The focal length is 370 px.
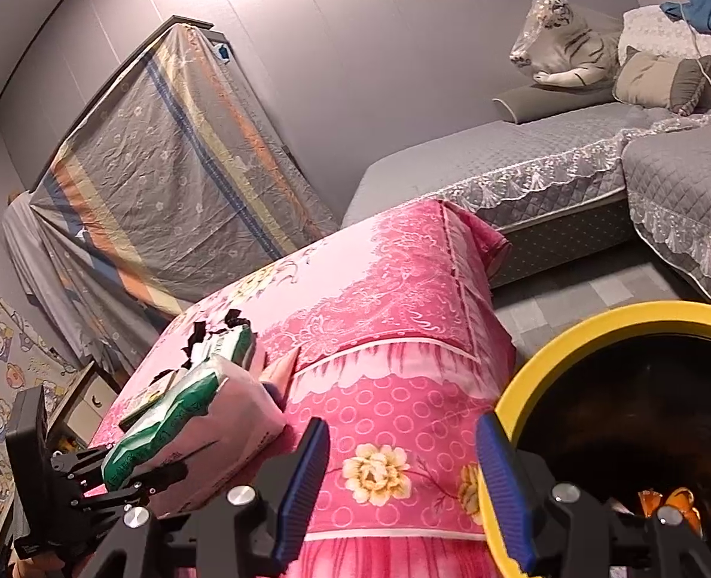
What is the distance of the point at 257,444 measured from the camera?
0.900 ft

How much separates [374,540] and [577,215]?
3.632ft

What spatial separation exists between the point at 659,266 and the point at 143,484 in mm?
1380

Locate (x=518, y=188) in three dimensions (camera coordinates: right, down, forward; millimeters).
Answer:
(460, -304, 964)

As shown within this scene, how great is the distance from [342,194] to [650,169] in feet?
5.275

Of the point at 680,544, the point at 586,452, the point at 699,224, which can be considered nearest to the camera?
the point at 680,544

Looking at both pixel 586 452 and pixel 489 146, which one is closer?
pixel 586 452

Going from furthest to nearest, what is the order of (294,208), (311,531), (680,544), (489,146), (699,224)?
(294,208) → (489,146) → (699,224) → (311,531) → (680,544)

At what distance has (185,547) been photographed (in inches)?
2.43

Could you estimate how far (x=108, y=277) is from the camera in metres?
1.823

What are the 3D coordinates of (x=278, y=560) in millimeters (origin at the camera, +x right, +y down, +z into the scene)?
(-18, 54, 59)

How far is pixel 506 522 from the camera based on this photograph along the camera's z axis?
71 mm

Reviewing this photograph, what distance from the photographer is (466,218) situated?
671mm

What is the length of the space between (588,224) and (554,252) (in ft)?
0.497

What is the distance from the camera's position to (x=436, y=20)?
4.941ft

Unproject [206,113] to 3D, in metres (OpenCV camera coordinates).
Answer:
(-0.661, -0.769, 1.381)

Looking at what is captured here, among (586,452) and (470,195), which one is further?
(470,195)

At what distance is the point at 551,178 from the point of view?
928 mm

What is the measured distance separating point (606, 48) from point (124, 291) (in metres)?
2.888

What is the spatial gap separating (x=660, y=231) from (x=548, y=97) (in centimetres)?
102.5

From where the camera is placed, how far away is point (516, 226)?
101.4 cm

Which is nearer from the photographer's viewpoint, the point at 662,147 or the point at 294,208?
the point at 662,147

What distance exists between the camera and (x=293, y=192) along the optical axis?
5.229 ft
